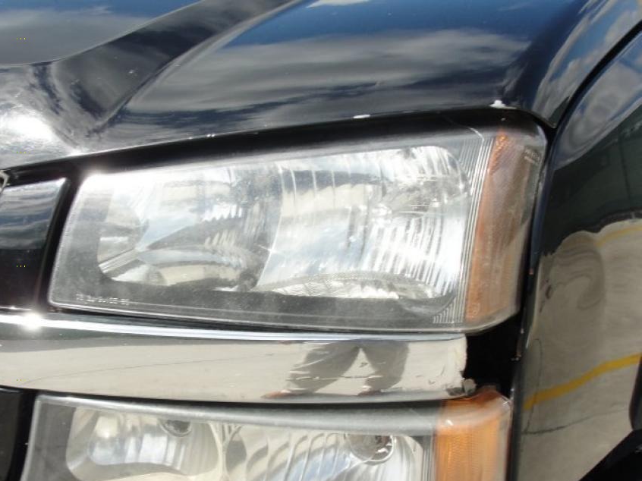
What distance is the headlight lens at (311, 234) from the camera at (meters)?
1.298 meters
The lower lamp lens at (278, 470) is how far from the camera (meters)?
1.311 meters
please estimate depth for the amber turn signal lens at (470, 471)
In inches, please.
49.1 inches
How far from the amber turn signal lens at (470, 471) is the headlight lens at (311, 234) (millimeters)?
266 millimeters
